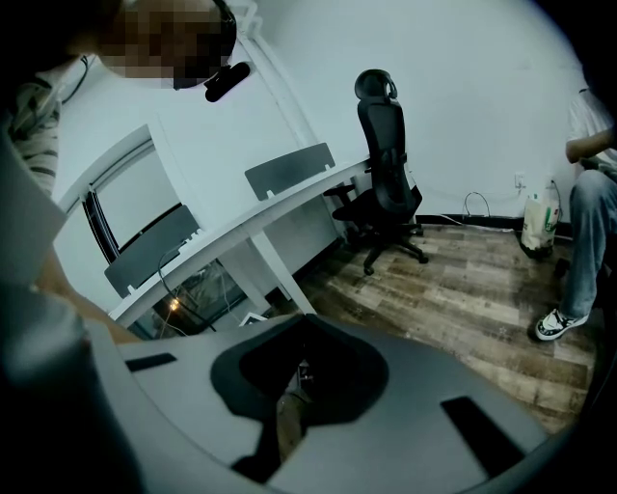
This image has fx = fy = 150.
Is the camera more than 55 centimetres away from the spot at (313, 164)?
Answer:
Yes
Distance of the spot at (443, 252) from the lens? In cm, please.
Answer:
81.7 centimetres
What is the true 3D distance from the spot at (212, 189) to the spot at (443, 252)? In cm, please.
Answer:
170.5 centimetres
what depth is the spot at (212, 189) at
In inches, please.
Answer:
35.4 inches
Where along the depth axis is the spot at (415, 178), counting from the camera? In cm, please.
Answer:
104.5 centimetres
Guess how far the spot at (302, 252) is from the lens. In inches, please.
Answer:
53.2 inches
